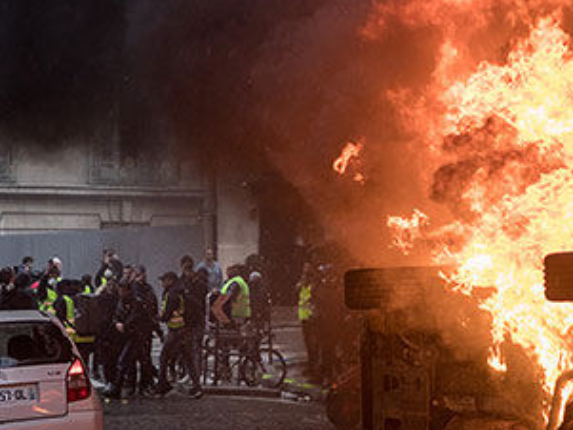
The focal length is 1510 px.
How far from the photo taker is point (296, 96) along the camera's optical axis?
1128 cm

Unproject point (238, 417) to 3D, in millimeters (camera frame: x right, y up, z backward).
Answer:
(-548, -2333, -17338)

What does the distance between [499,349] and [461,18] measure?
13.9 feet

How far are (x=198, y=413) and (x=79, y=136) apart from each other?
4.01 m

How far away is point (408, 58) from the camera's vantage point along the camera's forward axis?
1070cm

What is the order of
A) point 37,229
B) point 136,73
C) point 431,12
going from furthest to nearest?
1. point 37,229
2. point 136,73
3. point 431,12

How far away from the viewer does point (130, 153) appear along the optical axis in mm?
15673

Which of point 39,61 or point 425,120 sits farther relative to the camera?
point 39,61

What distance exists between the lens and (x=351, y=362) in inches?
641

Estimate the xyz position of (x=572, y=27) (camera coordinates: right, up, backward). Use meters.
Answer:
(2.18, 1.43, -11.58)

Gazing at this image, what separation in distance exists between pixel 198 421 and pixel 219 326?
4698 millimetres

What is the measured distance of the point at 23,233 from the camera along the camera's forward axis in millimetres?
37998

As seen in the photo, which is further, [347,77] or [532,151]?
[347,77]

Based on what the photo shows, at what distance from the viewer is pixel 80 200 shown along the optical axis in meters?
38.9

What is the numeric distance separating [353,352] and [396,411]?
9096mm

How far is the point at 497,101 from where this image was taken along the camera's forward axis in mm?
8744

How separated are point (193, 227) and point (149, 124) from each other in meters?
24.0

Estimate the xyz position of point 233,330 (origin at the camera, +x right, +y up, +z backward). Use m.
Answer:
(-0.76, -1.65, -21.57)

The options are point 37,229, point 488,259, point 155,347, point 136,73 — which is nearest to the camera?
point 488,259

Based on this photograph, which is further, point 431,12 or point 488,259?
point 431,12

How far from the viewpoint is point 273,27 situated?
11.3 m

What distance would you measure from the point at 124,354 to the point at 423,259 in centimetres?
695

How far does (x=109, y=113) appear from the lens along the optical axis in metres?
14.9
